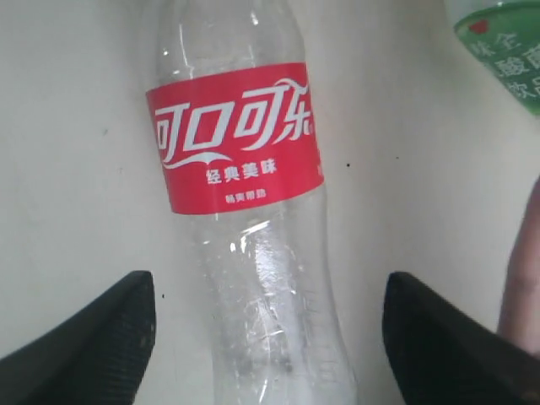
Q: Before I do anything, I need to know how wide the label at (234, 131) is. Answer in mm.
A: 57 millimeters
Q: depth from camera for the label at (234, 131)
Answer in mm.
A: 137 millimeters
Q: So how far away from us is the bottle at (229, 101) in this picture, in mm?
A: 135 millimeters
